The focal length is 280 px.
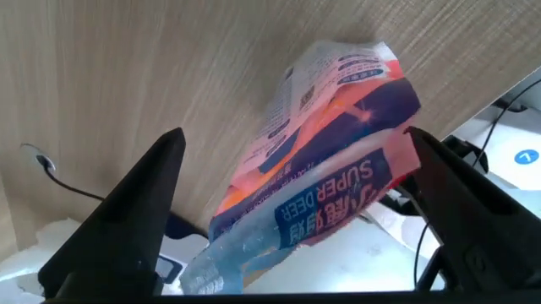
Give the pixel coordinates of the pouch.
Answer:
[329,169]

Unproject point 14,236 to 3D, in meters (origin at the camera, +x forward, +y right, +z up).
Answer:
(0.640, -0.597, -0.199)

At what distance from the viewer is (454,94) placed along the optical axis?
217mm

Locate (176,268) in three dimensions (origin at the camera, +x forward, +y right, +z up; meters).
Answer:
(0.377, -0.128, -0.162)

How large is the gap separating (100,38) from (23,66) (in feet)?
0.450

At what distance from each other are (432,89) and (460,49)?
0.033 meters

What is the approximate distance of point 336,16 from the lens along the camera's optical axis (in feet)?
0.681

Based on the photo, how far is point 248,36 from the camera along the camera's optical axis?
0.234 metres

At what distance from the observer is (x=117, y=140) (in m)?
0.354

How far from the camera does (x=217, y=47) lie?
246mm

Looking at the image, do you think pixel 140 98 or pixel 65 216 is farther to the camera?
pixel 65 216

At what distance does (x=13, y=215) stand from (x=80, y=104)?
17.90 inches

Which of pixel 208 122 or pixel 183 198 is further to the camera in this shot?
pixel 183 198

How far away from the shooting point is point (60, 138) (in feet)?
1.270

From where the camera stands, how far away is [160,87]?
11.35 inches

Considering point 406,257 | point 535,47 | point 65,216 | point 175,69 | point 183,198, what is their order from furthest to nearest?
1. point 406,257
2. point 65,216
3. point 183,198
4. point 175,69
5. point 535,47

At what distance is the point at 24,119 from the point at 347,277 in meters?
1.639

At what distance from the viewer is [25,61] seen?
12.77 inches
